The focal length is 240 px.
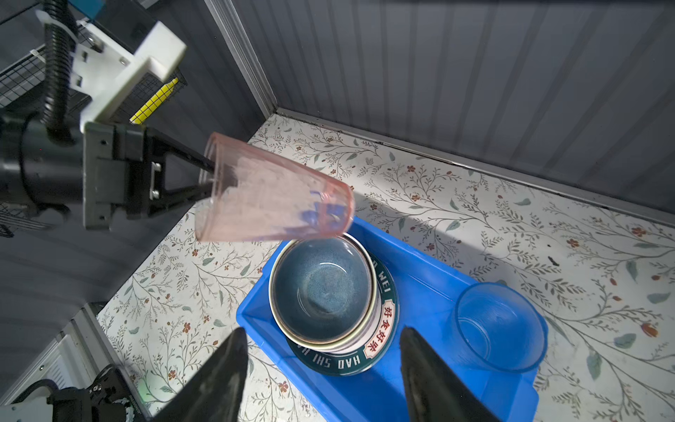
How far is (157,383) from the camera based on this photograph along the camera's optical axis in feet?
1.500

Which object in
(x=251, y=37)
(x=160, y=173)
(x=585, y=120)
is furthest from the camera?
(x=251, y=37)

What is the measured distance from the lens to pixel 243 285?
51.4cm

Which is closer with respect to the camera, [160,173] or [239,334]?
[239,334]

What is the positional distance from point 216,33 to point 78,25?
0.574 meters

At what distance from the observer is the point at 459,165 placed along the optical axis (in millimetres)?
523

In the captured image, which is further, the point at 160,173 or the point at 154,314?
the point at 154,314

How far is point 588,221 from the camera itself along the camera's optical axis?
1.330ft

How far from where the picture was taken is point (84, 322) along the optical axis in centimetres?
57.1

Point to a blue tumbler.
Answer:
(498, 327)

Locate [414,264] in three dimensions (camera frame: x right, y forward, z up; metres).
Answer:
(0.144, 0.380, -0.089)

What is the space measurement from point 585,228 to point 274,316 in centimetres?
52.8

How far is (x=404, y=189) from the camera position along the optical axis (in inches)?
20.84

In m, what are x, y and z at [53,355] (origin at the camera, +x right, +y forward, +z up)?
(-0.630, 0.548, -0.326)

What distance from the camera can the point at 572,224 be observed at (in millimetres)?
409

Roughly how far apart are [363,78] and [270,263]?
1.432ft

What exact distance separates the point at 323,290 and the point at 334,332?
7.3 centimetres

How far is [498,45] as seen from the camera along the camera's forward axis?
36.3 cm

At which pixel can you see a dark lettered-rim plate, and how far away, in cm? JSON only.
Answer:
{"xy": [383, 329], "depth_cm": 36.5}
